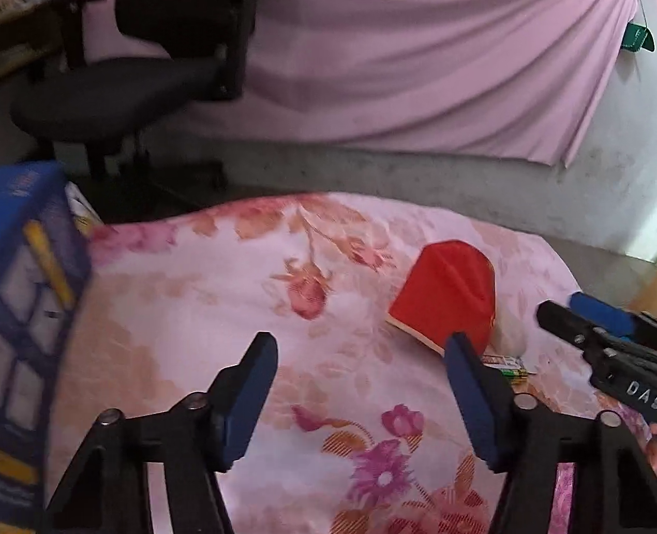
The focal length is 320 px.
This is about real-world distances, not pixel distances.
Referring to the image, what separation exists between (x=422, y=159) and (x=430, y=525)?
1109mm

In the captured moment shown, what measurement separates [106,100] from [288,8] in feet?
1.859

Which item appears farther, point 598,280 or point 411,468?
point 598,280

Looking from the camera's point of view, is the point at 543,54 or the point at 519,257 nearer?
the point at 519,257

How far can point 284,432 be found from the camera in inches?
4.63

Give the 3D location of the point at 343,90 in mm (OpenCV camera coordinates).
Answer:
(33, -501, 807)

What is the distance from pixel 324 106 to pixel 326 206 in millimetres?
718

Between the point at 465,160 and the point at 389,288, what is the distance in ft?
3.399

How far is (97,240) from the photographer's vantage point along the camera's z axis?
0.177 m

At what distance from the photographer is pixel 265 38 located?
26.82 inches

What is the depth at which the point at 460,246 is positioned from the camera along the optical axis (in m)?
0.191

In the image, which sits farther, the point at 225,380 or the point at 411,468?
the point at 411,468

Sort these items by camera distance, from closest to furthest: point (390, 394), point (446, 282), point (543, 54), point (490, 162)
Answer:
1. point (390, 394)
2. point (446, 282)
3. point (543, 54)
4. point (490, 162)

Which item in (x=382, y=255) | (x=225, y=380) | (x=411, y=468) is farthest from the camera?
(x=382, y=255)

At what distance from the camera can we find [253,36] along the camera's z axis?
26.46 inches

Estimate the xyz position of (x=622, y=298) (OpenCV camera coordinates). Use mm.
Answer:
(1533, 188, 1130)

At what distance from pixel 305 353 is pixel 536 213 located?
1473 mm

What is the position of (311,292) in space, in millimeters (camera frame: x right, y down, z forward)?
(-10, 15, 189)

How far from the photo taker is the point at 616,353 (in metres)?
0.100

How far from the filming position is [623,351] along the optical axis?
100mm

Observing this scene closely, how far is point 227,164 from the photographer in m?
1.024

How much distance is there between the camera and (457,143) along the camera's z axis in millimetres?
931

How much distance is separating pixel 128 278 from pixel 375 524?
0.173 meters
